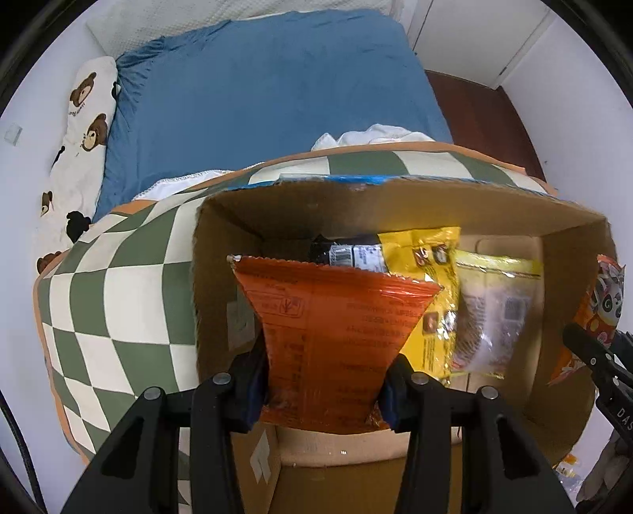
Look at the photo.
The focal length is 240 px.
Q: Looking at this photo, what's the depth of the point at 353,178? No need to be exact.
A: approximately 102 millimetres
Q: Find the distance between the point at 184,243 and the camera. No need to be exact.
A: approximately 189 millimetres
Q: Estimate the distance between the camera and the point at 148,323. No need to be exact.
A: approximately 178 millimetres
